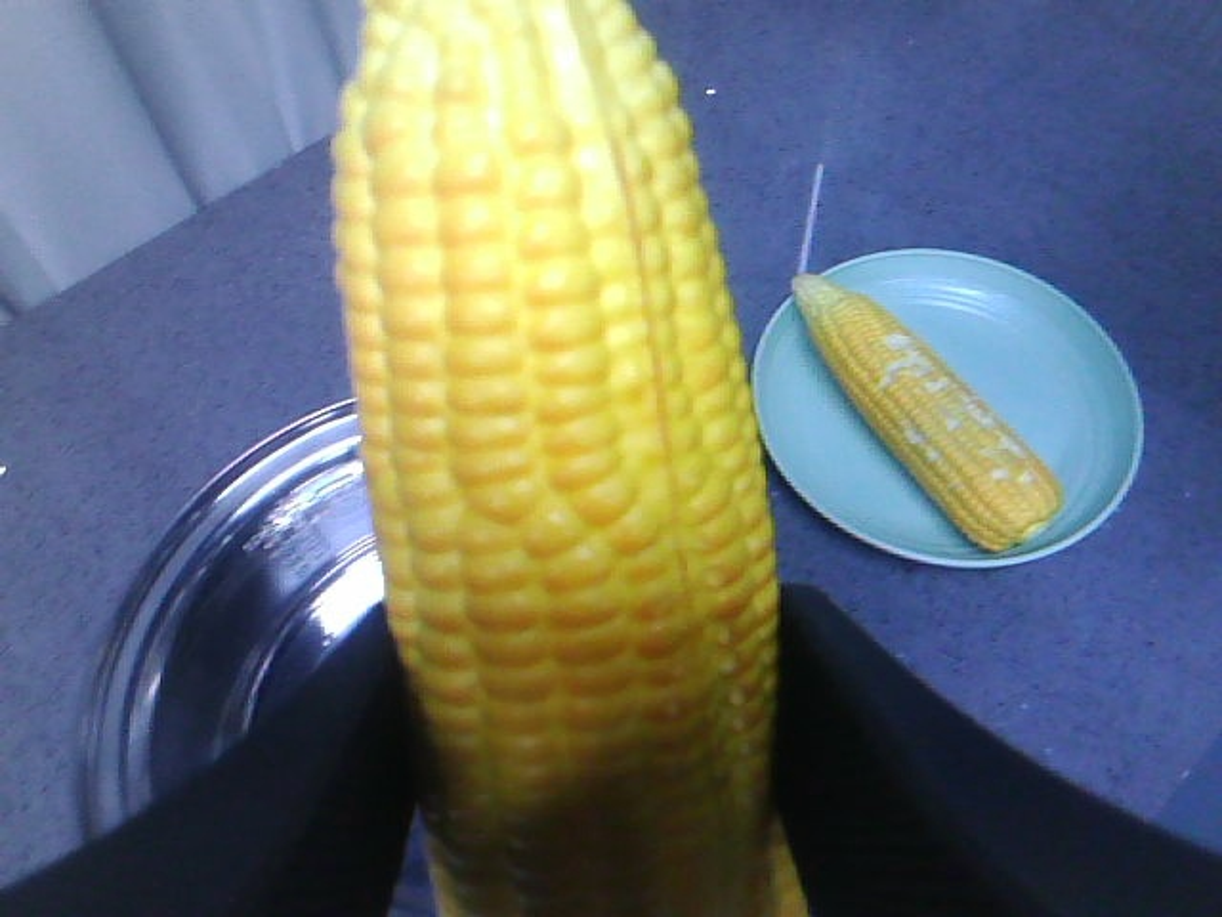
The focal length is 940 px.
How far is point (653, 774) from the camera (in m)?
0.076
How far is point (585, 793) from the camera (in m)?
0.092
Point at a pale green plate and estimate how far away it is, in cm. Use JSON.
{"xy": [1020, 342], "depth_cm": 50.4}
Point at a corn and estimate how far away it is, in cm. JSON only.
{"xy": [986, 478], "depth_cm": 43.0}
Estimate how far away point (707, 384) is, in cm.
9.8
